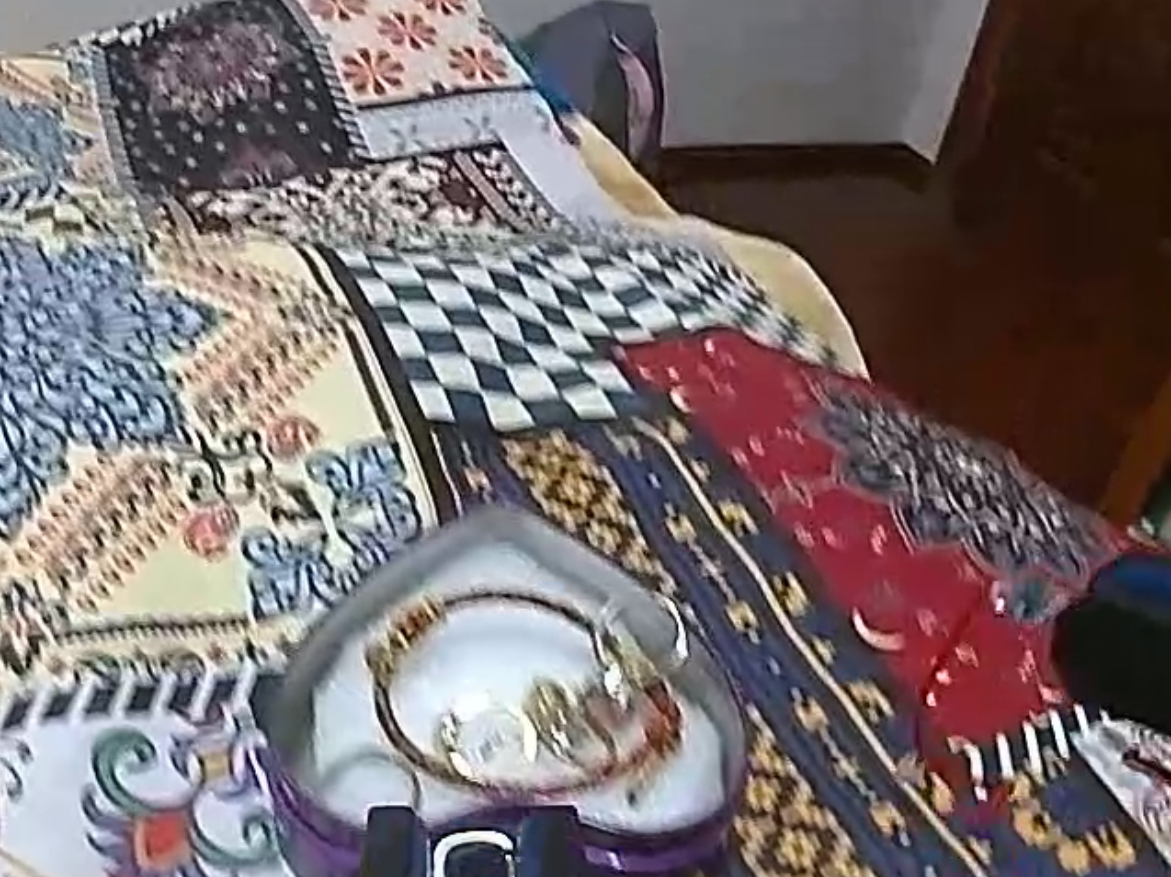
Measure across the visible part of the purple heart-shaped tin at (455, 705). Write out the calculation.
Real span ≈ 9.8 cm
Endpoints: (260, 728), (715, 675)
Apparent span = √((715 − 260)² + (728 − 675)²) = 458 px
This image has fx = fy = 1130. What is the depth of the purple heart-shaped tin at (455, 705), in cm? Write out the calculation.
Distance = focal length × real span ÷ apparent span = 1130 × 9.8 ÷ 458 = 24.2 cm
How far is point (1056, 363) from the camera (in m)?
1.79
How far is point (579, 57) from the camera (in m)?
1.39
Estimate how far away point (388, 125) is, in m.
0.67
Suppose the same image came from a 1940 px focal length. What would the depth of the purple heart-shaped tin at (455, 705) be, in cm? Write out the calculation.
Distance = focal length × real span ÷ apparent span = 1940 × 9.8 ÷ 458 = 41.5 cm
